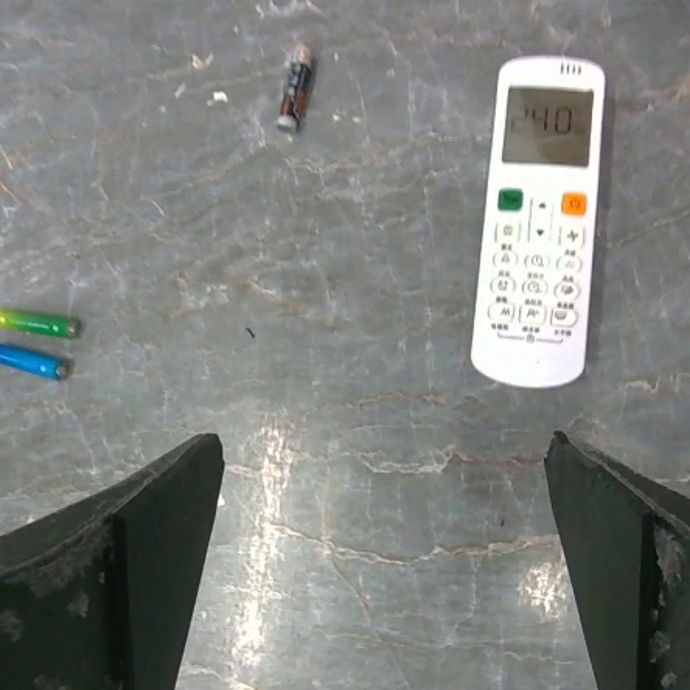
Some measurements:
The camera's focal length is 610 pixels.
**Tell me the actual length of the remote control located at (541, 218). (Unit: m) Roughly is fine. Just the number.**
0.15

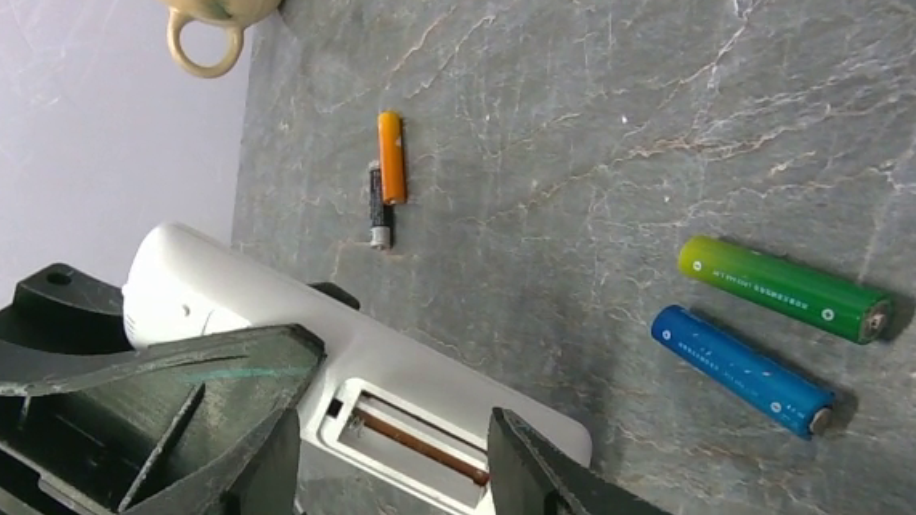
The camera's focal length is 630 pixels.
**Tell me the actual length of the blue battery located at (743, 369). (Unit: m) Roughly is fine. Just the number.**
0.04

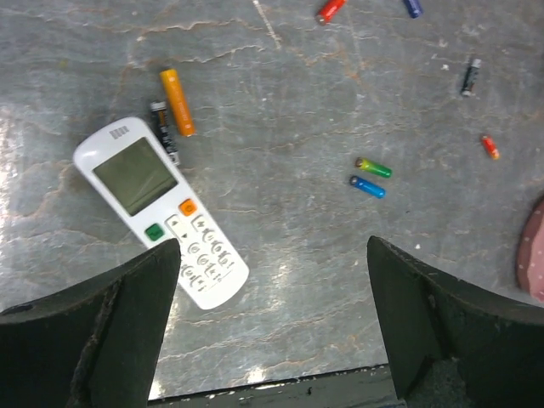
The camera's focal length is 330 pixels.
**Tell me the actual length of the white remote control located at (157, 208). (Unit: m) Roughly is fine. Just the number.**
0.14

